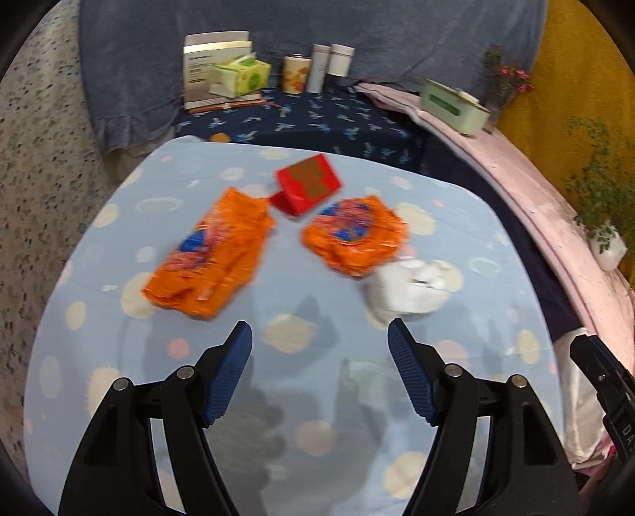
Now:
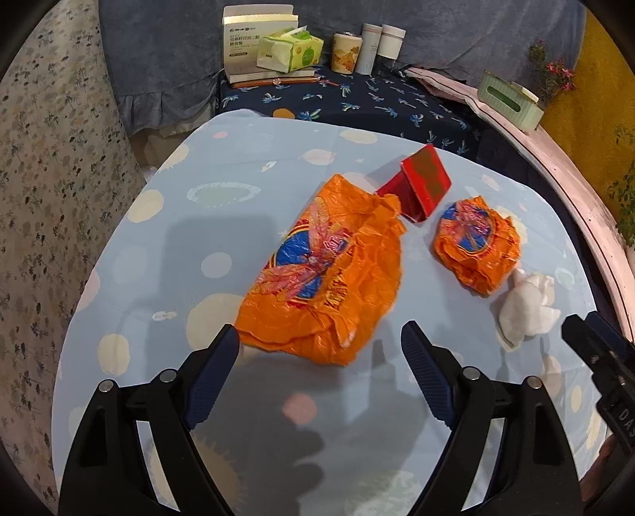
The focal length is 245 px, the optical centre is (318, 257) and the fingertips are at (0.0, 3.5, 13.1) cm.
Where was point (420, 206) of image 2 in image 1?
[291, 205]
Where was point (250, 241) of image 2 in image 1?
[168, 238]
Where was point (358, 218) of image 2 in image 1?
[238, 218]
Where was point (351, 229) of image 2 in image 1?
[235, 226]
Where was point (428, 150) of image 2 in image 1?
[315, 158]
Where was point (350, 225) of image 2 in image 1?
[233, 223]
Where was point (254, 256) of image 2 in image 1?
[168, 247]
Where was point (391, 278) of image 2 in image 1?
[253, 259]
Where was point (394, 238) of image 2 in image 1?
[261, 231]
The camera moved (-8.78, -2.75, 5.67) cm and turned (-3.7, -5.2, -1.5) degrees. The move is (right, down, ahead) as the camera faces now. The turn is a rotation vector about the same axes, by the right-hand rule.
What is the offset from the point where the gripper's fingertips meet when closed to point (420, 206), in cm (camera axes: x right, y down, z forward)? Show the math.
Same point in image 1: (291, 205)
Lens distortion: too large to triangulate
Depth by eye ≈ 20.8 cm
Right of the camera ≈ 9.4 cm
Down from the camera ≈ -4.7 cm
Offset = (right, down, depth) − fingertips = (9.4, -4.7, 20.8) − (0.0, 3.5, 13.1) = (9.4, -8.2, 7.7) cm
Between the fingers? no
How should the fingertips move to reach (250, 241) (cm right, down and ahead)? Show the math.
Same point in image 1: (168, 238)
Lens distortion: too large to triangulate
Depth by eye ≈ 18.6 cm
Right of the camera = (x − centre x) × depth ÷ focal length = (250 − 318) × 18.6 ÷ 245 = -5.2 cm
Down from the camera = (y − centre y) × depth ÷ focal length = (241 − 257) × 18.6 ÷ 245 = -1.2 cm
Offset = (right, down, depth) − fingertips = (-5.2, -1.2, 18.6) − (0.0, 3.5, 13.1) = (-5.2, -4.7, 5.5) cm
Between the fingers? no
